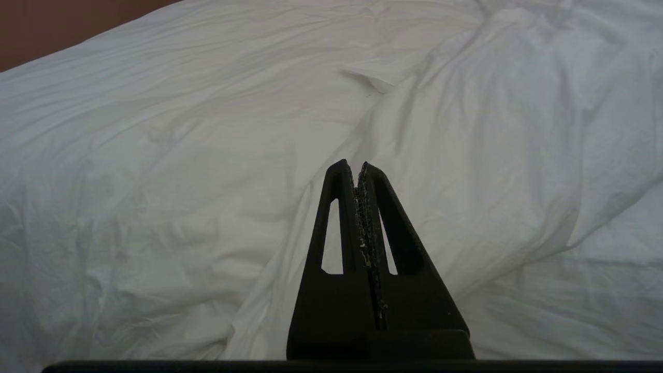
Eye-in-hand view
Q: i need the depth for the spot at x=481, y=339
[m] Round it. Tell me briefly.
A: The distance between the lens and the spot at x=481, y=339 is 0.47 metres.
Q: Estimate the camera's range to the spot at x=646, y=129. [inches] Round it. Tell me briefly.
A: Along the camera's viewing axis, the spot at x=646, y=129 is 14 inches out.
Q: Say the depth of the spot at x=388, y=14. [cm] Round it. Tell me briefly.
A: In camera coordinates, the spot at x=388, y=14 has a depth of 105 centimetres.
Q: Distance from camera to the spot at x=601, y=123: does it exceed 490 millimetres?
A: no
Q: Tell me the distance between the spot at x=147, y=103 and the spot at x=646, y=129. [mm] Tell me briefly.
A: Going straight from the spot at x=147, y=103 to the spot at x=646, y=129 covers 675 millimetres.
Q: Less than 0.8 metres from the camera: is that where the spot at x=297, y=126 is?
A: yes
